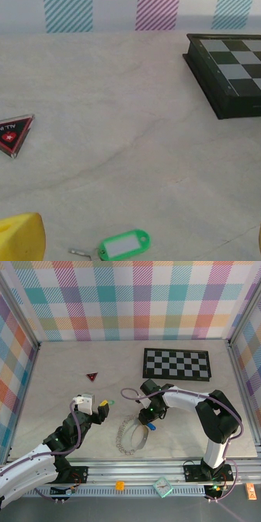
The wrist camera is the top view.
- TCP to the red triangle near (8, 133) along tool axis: 0.242 m
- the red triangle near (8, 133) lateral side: Left
